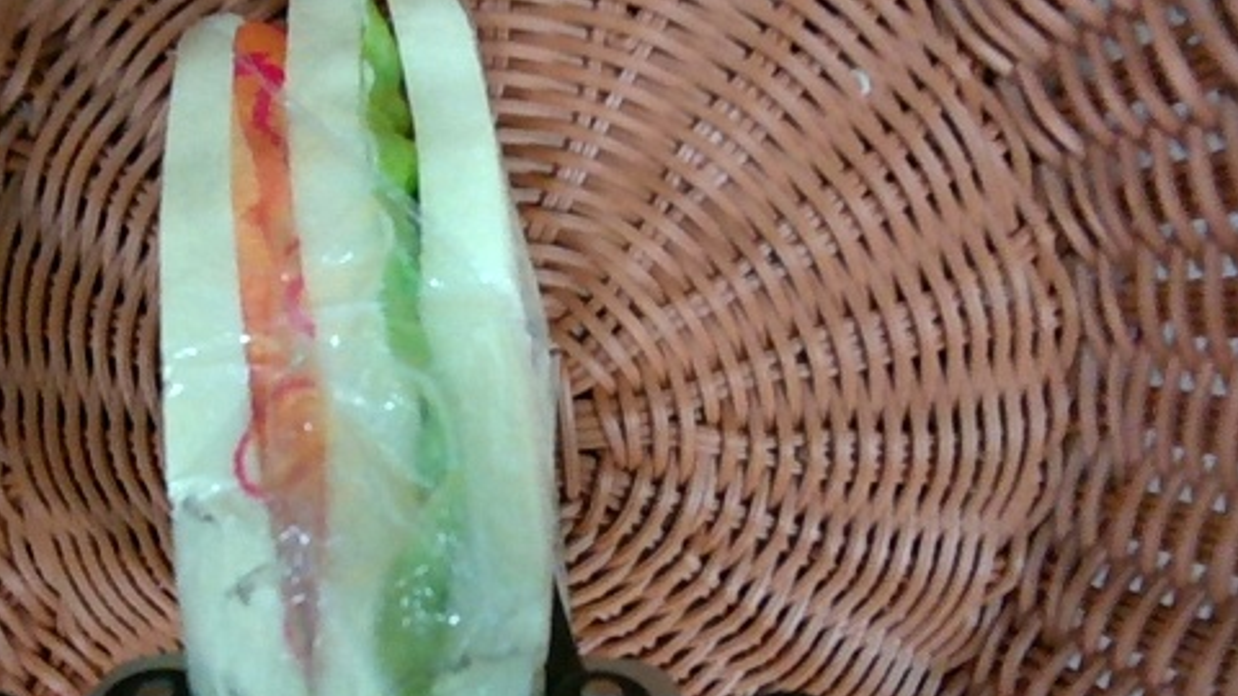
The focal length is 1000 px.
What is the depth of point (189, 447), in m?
0.119
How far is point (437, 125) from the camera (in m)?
0.138
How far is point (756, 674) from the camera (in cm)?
20.5
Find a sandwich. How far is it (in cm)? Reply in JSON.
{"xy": [349, 431], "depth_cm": 11.9}
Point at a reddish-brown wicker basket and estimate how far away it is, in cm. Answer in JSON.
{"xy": [891, 305], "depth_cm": 18.2}
